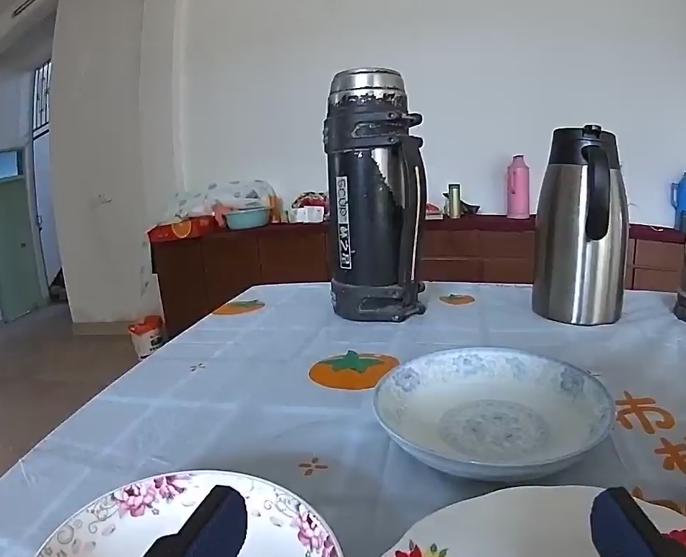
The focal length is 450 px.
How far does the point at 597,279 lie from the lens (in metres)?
0.493

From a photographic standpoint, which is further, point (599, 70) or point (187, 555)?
point (599, 70)

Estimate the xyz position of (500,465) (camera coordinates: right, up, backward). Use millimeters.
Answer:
(84, -99, -211)

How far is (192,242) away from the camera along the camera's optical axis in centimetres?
256.6

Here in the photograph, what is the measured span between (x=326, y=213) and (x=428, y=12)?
139.3cm

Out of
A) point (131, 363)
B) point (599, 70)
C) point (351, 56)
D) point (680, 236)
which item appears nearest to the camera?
point (680, 236)

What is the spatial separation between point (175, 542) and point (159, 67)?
3.486 m

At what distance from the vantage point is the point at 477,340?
18.75 inches

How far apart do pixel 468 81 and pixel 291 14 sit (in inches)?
48.78

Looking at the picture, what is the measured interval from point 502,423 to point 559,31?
8.771 feet

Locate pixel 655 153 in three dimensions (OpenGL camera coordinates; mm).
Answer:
(1782, 850, -2095)

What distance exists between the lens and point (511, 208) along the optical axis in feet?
7.641

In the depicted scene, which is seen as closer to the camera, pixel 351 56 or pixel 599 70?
pixel 599 70

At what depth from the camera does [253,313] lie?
2.168 ft

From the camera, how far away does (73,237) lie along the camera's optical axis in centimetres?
340.5

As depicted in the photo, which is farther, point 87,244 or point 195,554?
point 87,244

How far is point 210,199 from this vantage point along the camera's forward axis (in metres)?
2.687

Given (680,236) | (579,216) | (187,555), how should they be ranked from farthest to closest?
(680,236) > (579,216) > (187,555)

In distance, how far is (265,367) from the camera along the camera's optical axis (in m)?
0.455

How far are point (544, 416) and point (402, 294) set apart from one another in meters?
0.286

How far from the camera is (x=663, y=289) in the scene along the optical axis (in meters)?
1.905

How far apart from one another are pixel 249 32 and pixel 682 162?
2865 mm

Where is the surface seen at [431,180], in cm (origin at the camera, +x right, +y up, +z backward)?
(49.9, 58.7, -252.7)
